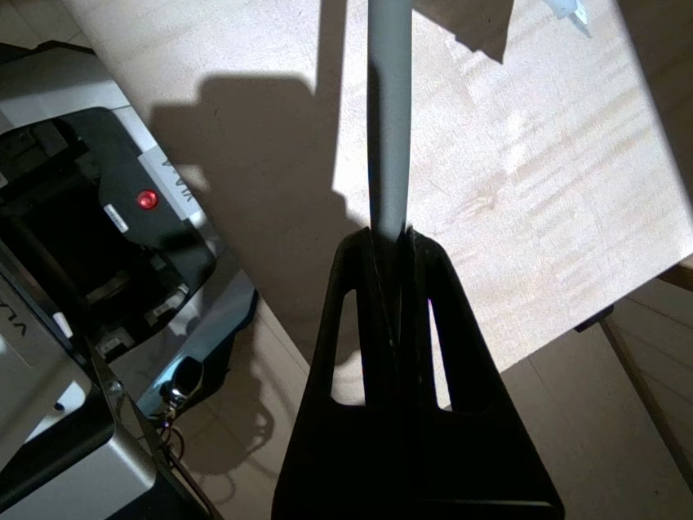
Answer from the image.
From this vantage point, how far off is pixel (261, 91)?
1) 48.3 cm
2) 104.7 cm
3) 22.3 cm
3
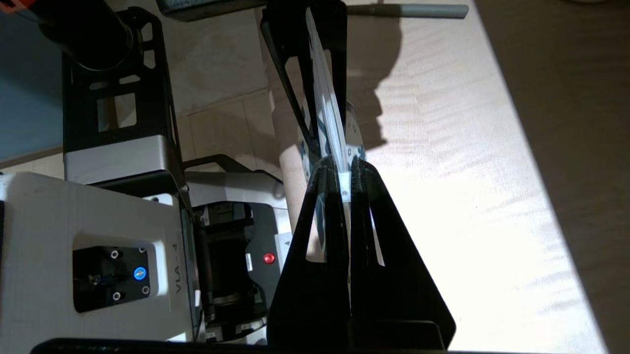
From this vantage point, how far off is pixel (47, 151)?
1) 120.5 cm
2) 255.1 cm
1
